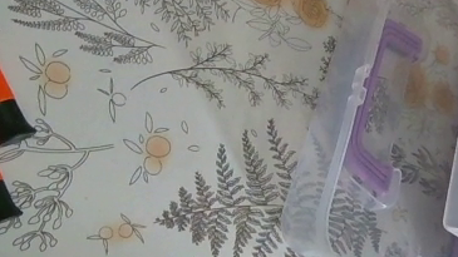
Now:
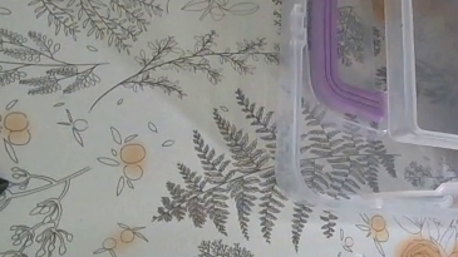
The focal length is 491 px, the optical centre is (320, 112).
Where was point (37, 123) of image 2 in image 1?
[77, 81]
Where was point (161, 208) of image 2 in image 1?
[166, 212]
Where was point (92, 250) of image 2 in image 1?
[86, 234]
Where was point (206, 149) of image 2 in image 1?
[226, 167]
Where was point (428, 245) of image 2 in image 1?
out of view
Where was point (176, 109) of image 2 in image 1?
[211, 117]
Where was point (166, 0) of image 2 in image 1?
[235, 8]
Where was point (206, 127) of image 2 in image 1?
[232, 145]
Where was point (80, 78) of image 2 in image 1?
[134, 52]
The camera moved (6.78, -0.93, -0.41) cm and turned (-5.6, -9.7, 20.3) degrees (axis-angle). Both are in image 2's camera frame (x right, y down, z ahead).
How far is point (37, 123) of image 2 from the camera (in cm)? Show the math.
Match in image 1: (77, 81)
Lens distortion: small
Corrected for the turn = (77, 81) rotated by (5.6, 9.7, -20.3) degrees = (167, 104)
Shift in x = 167 - 37 = 130 px
Pixels from centre = 167 - 320 = -153 px
Depth = (focal length * move right - pixels from centre * move ahead) / shift = (491 * 6.78 - (-153) * (-0.41)) / 130 = (3328.98 - 62.73) / 130 = 3266.25 / 130 = 25.1 cm
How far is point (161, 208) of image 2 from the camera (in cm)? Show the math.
Match in image 1: (166, 212)
Lens distortion: small
Corrected for the turn = (166, 212) rotated by (5.6, 9.7, -20.3) degrees = (287, 192)
Shift in x = 287 - 161 = 126 px
Pixels from centre = 287 - 320 = -33 px
Depth = (focal length * move right - pixels from centre * move ahead) / shift = (491 * 6.78 - (-33) * (-0.41)) / 126 = (3328.98 - 13.53) / 126 = 3315.45 / 126 = 26.3 cm
